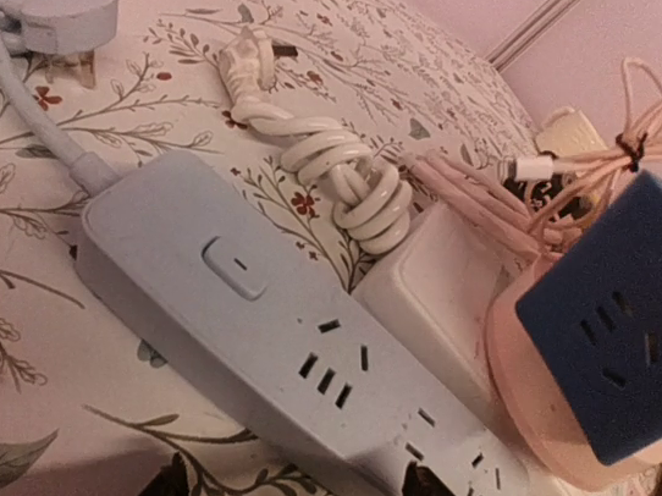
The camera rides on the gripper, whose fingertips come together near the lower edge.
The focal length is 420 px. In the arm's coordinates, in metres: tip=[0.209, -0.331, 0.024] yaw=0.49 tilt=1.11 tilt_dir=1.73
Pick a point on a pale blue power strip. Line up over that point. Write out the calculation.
Pale blue power strip: at (272, 343)
Going straight down, the gripper lands at: (259, 489)
Error right in the picture ≈ -0.012 m, after correcting for the viewing angle (in raw pixels, the point is right of the landing spot)
Error up in the picture ≈ 0.033 m
Picture right, in the arm's axes = (cos(yaw), sin(yaw)) = (cos(0.49), sin(0.49)) = (0.882, 0.471)
Picture up, in the arm's axes = (-sin(yaw), cos(yaw)) = (-0.471, 0.882)
Move = error right × picture right + error up × picture up = -0.012 × (0.882, 0.471) + 0.033 × (-0.471, 0.882) = (-0.026, 0.023) m
Target = tip + move = (0.209, -0.331) + (-0.026, 0.023) = (0.183, -0.308) m
Length of the move = √((-0.026)² + 0.023²) = 0.035 m
Lined up already (within 0.02 m)? 0.035 ≥ 0.02, so no
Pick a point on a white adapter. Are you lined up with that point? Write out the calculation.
White adapter: at (432, 282)
Going straight down, the gripper lands at: (259, 489)
Error right in the picture ≈ 0.050 m
Error up in the picture ≈ 0.068 m
Picture right, in the arm's axes = (cos(yaw), sin(yaw)) = (cos(0.49), sin(0.49)) = (0.882, 0.471)
Picture up, in the arm's axes = (-sin(yaw), cos(yaw)) = (-0.471, 0.882)
Move = error right × picture right + error up × picture up = 0.050 × (0.882, 0.471) + 0.068 × (-0.471, 0.882) = (0.012, 0.084) m
Target = tip + move = (0.209, -0.331) + (0.012, 0.084) = (0.221, -0.247) m
Length of the move = √(0.012² + 0.084²) = 0.085 m
Lined up (within 0.02 m)? 0.085 ≥ 0.02, so no
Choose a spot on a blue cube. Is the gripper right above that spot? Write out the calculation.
Blue cube: at (622, 313)
Going straight down, the gripper lands at: (259, 489)
Error right in the picture ≈ 0.066 m
Error up in the picture ≈ 0.034 m
Picture right, in the arm's axes = (cos(yaw), sin(yaw)) = (cos(0.49), sin(0.49)) = (0.882, 0.471)
Picture up, in the arm's axes = (-sin(yaw), cos(yaw)) = (-0.471, 0.882)
Move = error right × picture right + error up × picture up = 0.066 × (0.882, 0.471) + 0.034 × (-0.471, 0.882) = (0.042, 0.061) m
Target = tip + move = (0.209, -0.331) + (0.042, 0.061) = (0.251, -0.270) m
Length of the move = √(0.042² + 0.061²) = 0.074 m
Lined up (within 0.02 m)? 0.074 ≥ 0.02, so no
